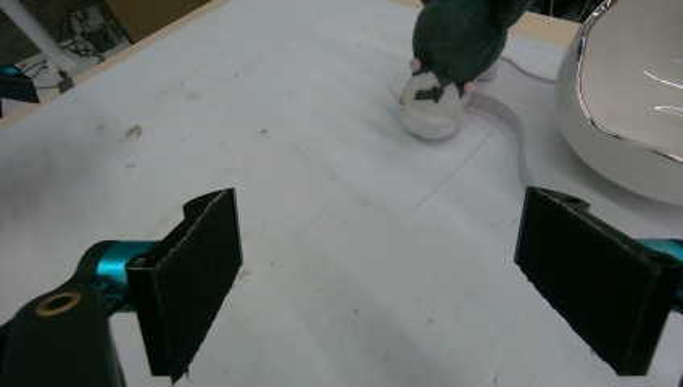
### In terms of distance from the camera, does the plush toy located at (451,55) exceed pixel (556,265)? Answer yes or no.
Yes.

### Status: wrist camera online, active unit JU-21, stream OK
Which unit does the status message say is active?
The active unit is JU-21.

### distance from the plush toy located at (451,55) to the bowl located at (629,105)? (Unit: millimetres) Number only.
130

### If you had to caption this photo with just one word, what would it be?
Tabletop

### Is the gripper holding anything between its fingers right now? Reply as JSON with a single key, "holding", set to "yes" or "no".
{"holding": "no"}

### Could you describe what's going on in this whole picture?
Two black gripper fingers with teal parts reach over a white tabletop marked with smudges and specks. Beyond them sits a dark plush toy with a pale, whitish part, next to a shiny white bowl-like dish with a silvery rim. Some cables and a pale pole can be seen past the table in the top left.

